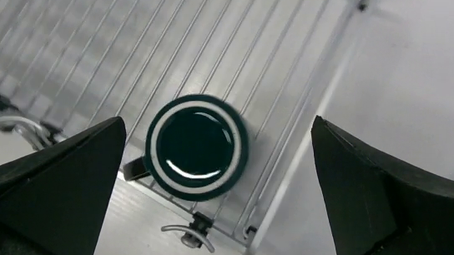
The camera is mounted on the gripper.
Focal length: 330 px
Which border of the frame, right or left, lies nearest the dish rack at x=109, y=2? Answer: left
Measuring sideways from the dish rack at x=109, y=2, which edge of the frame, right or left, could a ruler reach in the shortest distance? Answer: left
